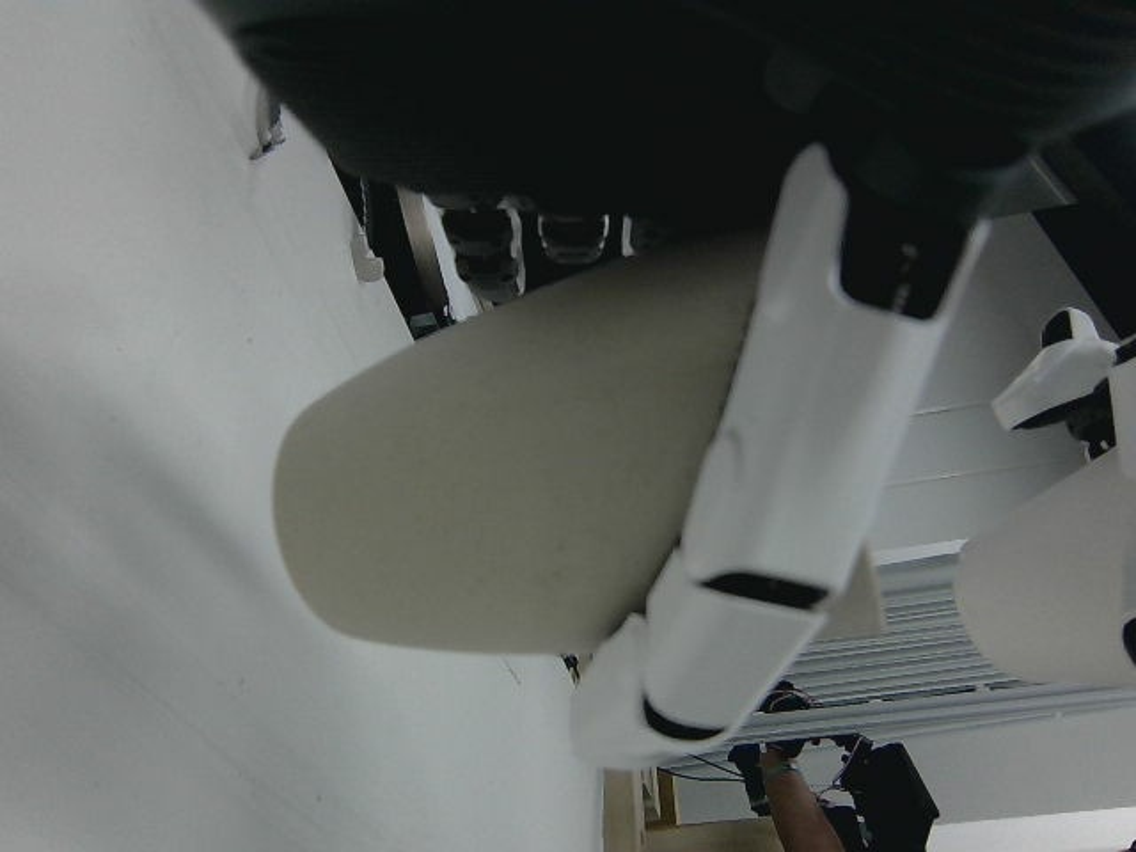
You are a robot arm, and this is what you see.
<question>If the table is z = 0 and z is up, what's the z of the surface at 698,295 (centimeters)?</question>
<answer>around 23.5 centimetres</answer>
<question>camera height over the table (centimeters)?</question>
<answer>around 23.3 centimetres</answer>
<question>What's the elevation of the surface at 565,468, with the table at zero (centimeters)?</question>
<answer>around 21.3 centimetres</answer>
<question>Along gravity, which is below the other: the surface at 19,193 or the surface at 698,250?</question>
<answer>the surface at 19,193</answer>
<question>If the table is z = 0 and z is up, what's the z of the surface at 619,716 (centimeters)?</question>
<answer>around 21.4 centimetres</answer>
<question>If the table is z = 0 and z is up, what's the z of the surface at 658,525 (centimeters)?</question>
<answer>around 22.4 centimetres</answer>
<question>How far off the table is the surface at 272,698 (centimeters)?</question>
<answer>around 0.0 centimetres</answer>
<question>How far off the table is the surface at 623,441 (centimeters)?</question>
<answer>around 22.2 centimetres</answer>
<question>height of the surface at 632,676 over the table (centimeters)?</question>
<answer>around 21.7 centimetres</answer>
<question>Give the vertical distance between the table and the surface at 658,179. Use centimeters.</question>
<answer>around 23.2 centimetres</answer>
